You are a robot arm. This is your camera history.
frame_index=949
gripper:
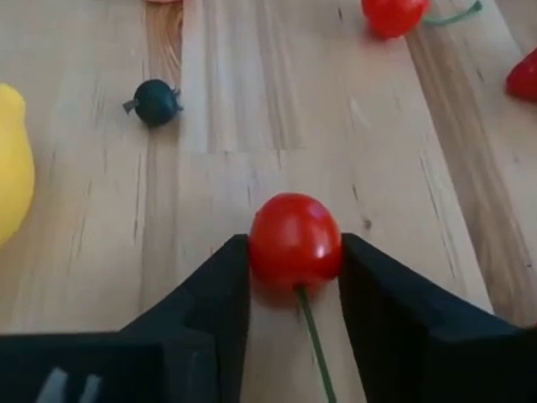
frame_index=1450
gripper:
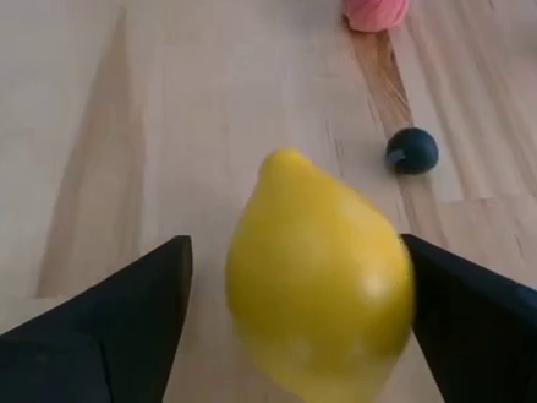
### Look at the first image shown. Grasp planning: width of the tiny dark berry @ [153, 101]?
0.6 inches

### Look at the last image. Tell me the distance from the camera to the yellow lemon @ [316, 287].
2.8 inches

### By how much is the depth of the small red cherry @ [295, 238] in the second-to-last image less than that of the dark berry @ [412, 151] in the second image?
1.0 inches

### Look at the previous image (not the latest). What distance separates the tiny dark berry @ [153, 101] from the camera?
5.0 inches

